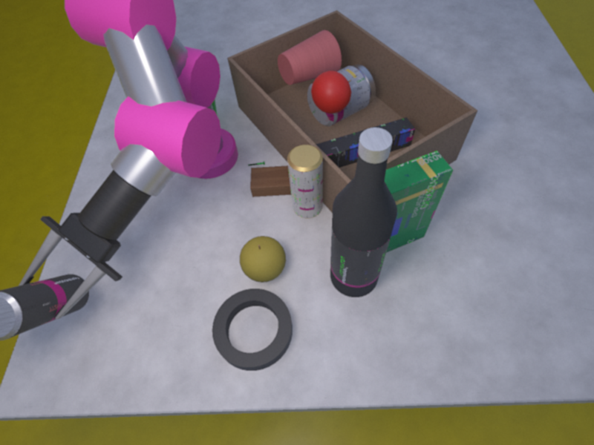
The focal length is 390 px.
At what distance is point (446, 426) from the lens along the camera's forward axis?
1055 mm

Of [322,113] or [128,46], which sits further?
[322,113]

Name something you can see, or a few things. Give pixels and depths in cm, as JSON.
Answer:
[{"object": "can", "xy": [306, 180], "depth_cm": 58.5}, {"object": "bottle", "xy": [363, 219], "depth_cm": 42.7}, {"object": "box", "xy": [416, 196], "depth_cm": 51.7}, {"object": "cup", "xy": [310, 58], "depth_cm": 72.3}]

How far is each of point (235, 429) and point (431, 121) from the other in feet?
3.098

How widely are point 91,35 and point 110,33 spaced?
4.0 centimetres

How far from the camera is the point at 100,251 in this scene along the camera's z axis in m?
0.462

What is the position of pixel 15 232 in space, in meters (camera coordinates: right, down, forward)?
(-1.071, 0.038, 1.482)

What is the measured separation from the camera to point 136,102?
17.39 inches

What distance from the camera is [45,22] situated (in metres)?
2.278

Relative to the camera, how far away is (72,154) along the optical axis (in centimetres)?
168.7

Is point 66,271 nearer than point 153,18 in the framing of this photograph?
No

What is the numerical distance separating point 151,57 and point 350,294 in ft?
1.349

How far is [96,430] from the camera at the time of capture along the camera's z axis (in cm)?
109.9

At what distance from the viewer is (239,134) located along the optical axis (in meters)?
0.798

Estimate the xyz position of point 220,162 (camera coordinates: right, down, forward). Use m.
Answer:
(-0.141, -0.110, 0.715)

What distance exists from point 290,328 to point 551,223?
466 millimetres

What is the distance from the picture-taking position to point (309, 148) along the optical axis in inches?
23.07

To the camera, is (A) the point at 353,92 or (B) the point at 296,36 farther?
(B) the point at 296,36
